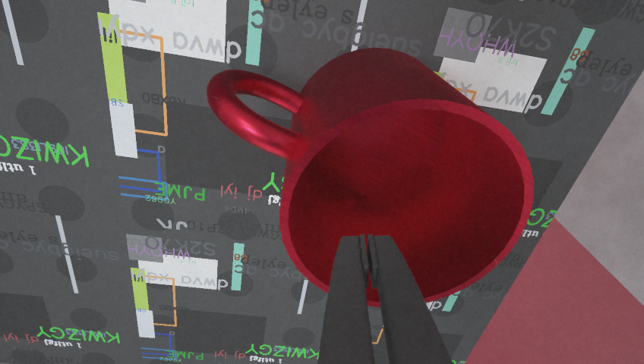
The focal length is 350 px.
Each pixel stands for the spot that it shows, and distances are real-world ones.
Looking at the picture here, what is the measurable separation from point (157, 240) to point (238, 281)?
0.061 meters

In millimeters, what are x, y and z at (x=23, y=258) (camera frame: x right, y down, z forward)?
(-197, 51, 233)

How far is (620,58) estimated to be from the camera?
178mm

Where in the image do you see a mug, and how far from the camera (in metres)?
(386, 167), 0.201 metres

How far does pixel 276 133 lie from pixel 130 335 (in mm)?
248

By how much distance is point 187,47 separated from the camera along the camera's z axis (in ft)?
0.557

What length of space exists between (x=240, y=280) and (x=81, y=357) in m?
0.160

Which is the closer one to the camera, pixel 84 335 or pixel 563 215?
pixel 84 335

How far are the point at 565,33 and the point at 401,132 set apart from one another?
0.295 feet

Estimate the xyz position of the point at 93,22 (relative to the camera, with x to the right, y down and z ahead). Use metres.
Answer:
(-0.106, -0.074, 0.163)

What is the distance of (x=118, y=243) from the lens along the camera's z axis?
0.749ft

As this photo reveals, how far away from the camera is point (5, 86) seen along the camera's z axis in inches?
6.96

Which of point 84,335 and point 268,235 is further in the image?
point 84,335

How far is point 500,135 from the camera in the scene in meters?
0.106

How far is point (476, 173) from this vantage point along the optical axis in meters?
0.154

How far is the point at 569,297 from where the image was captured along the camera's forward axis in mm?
1631

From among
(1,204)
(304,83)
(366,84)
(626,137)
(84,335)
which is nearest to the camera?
(366,84)

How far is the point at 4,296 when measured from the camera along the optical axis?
250 millimetres
